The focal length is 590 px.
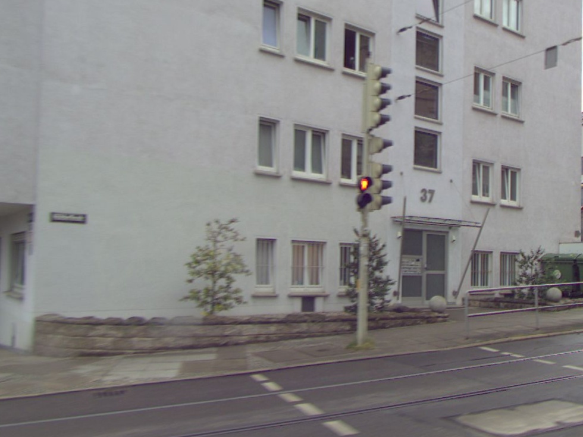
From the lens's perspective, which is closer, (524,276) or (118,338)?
(118,338)

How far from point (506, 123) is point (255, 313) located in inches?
429

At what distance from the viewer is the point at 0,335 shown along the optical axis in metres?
14.0

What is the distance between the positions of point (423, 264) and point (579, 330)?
17.4 feet

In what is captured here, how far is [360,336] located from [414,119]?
322 inches

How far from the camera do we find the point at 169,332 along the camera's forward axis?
10425mm

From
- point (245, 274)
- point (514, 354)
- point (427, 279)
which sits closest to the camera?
point (514, 354)

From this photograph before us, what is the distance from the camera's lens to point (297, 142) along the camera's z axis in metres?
14.6

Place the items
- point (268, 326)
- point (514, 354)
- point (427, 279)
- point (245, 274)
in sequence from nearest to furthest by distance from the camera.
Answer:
point (514, 354)
point (268, 326)
point (245, 274)
point (427, 279)

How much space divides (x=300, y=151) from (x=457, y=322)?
217 inches

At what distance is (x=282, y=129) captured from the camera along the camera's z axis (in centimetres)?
1422

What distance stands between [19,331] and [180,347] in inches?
142

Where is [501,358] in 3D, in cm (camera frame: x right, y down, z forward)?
(335, 214, 898)

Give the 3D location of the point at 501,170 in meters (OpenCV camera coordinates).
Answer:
(7.03, -1.56, 19.09)

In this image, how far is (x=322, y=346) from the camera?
10.4 m

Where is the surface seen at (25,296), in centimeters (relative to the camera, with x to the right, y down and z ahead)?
(-499, 143, 1156)

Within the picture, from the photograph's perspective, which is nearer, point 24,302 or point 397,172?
point 24,302

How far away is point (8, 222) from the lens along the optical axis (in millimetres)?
13711

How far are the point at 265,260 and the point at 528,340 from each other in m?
6.28

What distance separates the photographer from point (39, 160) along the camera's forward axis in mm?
11422

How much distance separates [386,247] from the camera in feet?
52.2

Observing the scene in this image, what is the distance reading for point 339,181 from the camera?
1506cm

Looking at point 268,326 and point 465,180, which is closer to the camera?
point 268,326
